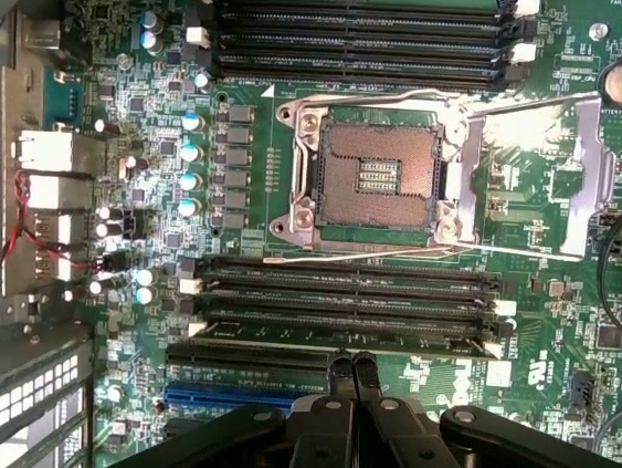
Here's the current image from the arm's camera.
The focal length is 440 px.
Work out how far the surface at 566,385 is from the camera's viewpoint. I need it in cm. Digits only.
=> 21.4
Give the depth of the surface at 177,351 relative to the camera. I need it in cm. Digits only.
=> 21.7
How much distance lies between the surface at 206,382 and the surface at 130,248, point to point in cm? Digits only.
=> 8.0
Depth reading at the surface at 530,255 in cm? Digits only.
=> 21.0
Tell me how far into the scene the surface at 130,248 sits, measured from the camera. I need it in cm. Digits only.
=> 22.5
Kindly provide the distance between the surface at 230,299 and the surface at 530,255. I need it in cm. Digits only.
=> 15.0
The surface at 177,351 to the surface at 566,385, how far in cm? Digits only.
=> 19.7
